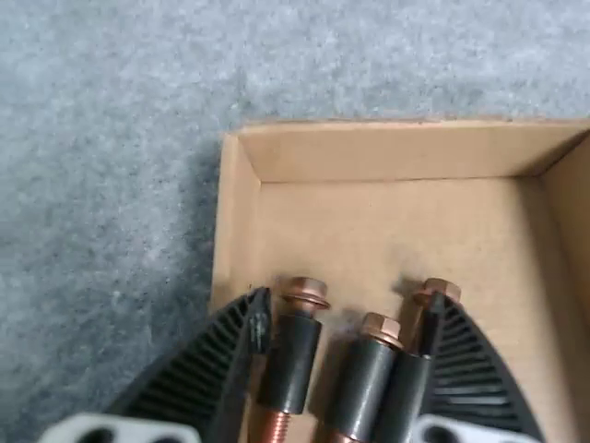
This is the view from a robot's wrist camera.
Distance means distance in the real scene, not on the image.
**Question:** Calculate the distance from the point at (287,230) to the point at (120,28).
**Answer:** 17.7cm

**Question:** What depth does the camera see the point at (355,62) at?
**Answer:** 24.9cm

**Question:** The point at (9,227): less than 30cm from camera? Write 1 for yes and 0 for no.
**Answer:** 1

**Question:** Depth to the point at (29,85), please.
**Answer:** 24.0cm

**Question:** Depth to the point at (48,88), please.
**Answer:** 23.9cm

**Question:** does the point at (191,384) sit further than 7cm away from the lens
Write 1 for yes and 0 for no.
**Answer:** 1

